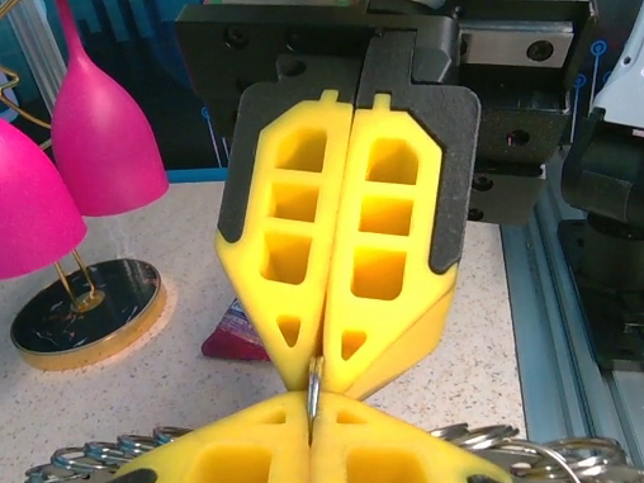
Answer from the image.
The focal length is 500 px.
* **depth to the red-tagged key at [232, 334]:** 0.427 m
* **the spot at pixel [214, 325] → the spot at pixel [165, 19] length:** 0.493 m
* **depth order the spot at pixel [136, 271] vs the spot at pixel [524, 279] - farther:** The spot at pixel [136, 271]
